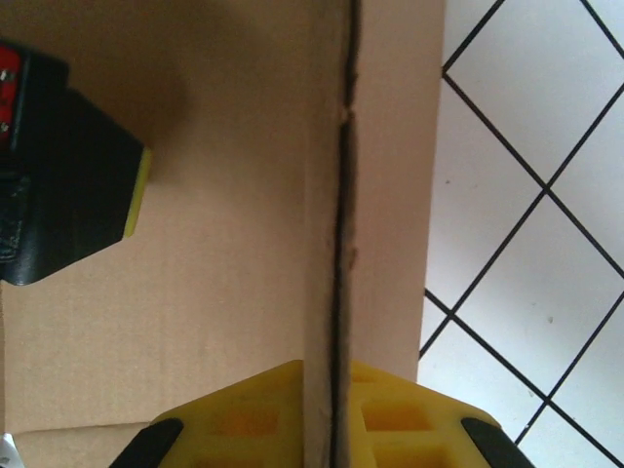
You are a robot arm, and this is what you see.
How far is the cardboard at [215, 294] from the end of the gripper fingers? -> 4.6 inches from the fingertips.
